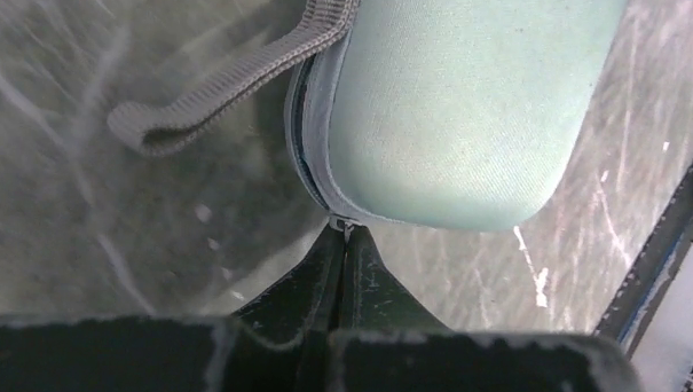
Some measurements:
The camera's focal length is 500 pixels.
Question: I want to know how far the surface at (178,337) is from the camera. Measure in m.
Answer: It's roughly 0.03 m from the lens.

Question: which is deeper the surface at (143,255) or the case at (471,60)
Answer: The surface at (143,255) is the more distant one.

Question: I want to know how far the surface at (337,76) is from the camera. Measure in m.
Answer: About 0.11 m.

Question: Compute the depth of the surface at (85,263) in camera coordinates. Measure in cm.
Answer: Roughly 12 cm from the viewpoint.

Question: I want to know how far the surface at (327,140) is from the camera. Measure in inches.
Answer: I'd say 4 in.

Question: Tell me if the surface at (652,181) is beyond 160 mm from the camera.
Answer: yep

